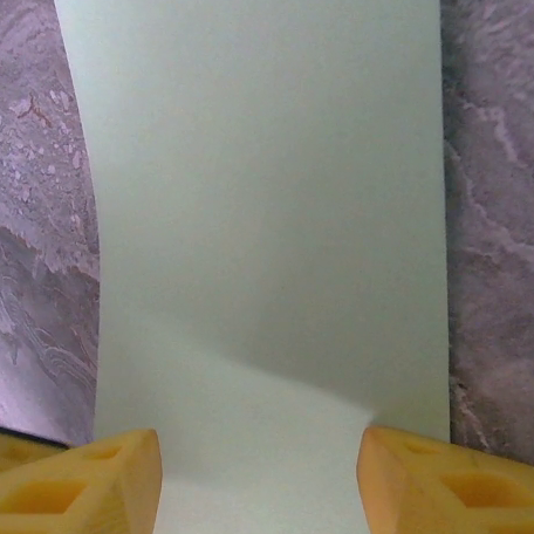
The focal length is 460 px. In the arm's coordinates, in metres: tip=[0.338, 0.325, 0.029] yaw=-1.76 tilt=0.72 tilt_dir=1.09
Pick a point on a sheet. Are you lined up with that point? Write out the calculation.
Sheet: pixel (271, 205)
Going straight down, the gripper lands at: (303, 421)
Error right in the picture ≈ -0.007 m
Error up in the picture ≈ 0.049 m
Picture right, in the arm's axes = (cos(yaw), sin(yaw)) = (cos(-1.76), sin(-1.76)) = (-0.188, -0.982)
Picture up, in the arm's axes = (-sin(yaw), cos(yaw)) = (0.982, -0.188)
Move = error right × picture right + error up × picture up = -0.007 × (-0.188, -0.982) + 0.049 × (0.982, -0.188) = (0.049, -0.002) m
New position = tip + move = (0.338, 0.325) + (0.049, -0.002) = (0.387, 0.323) m
Distance to move = √(0.049² + (-0.002)²) = 0.049 m
Lined up (within 0.02 m)? 0.049 ≥ 0.02, so no
